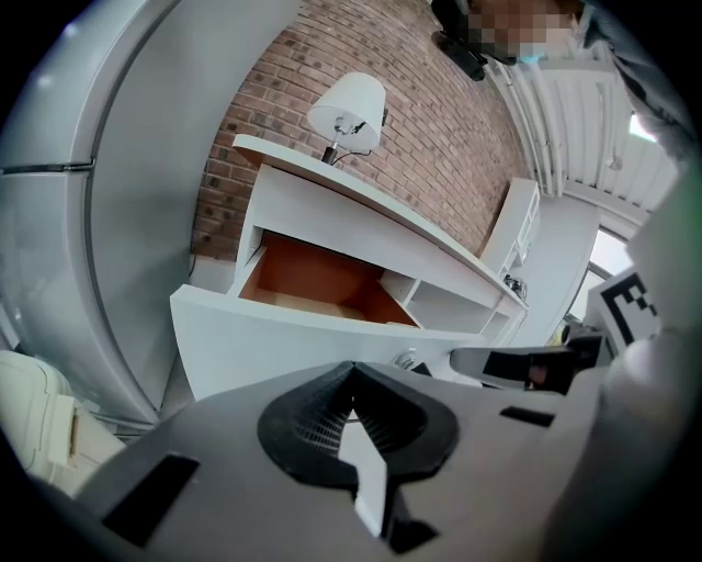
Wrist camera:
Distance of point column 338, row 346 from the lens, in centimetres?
Roughly 10.5 centimetres.

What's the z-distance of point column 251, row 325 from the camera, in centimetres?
I'd say 8.6 centimetres.

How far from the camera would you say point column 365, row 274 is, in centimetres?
I'd estimate 40.4 centimetres.

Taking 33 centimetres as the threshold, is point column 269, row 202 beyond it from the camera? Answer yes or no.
No

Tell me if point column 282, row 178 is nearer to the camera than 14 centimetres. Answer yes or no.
No

